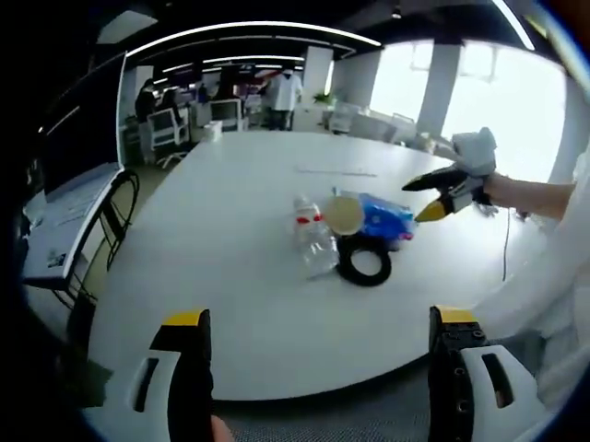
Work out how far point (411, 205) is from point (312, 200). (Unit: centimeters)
~30.9 cm

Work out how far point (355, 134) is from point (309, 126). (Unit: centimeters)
~173.9 cm

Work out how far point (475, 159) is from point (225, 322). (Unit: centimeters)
~43.6 cm

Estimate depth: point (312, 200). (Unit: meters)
Estimated at 0.480 m.

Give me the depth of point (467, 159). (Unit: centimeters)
Depth: 22.4 cm.

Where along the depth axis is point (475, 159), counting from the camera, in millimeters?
214 mm.

